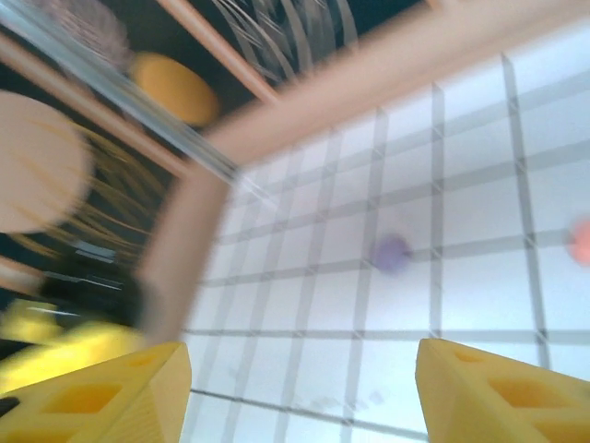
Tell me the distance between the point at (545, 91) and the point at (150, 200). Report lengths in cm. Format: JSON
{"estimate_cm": 72.8}
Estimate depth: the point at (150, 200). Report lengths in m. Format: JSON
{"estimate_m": 0.798}
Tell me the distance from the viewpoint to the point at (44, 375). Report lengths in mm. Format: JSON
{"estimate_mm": 150}
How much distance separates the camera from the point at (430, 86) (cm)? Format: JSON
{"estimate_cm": 60.1}
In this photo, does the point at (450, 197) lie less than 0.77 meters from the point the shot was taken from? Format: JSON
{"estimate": true}
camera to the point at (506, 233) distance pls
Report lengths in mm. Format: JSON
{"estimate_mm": 401}
